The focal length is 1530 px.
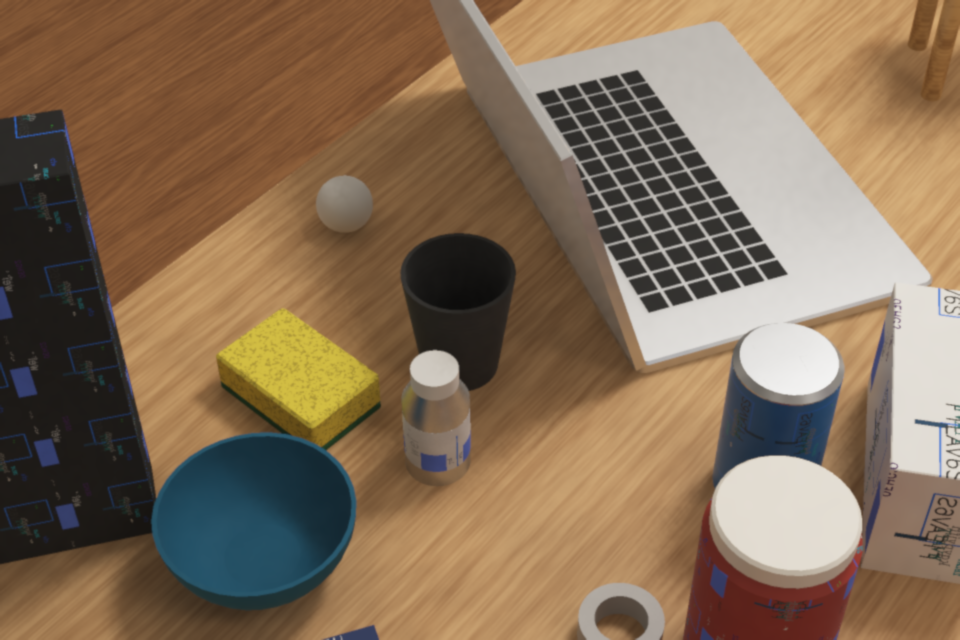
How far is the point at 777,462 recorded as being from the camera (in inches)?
32.47

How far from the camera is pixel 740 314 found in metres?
1.089

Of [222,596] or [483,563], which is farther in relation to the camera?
[483,563]

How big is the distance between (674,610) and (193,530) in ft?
0.987

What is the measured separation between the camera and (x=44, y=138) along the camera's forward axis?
0.779 m

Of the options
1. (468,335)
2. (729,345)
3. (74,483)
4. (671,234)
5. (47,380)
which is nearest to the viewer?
(47,380)

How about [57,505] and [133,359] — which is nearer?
[57,505]

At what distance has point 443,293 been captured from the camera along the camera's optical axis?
1061mm

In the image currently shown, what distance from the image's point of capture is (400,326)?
109.9 cm

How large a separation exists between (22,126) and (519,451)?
395 millimetres

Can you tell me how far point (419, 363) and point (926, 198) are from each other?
470 millimetres

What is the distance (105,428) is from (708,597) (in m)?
0.359

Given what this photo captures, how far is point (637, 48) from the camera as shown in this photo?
1.311 metres

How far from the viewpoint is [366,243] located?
45.65 inches

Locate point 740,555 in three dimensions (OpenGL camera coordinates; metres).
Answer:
(0.133, -0.120, -0.784)

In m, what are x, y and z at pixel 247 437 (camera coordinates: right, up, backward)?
(-0.146, -0.074, -0.963)

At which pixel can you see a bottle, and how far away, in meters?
(436, 420), 0.952 meters

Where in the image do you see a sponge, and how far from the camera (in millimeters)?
[299, 380], 1018 millimeters

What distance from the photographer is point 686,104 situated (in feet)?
4.123
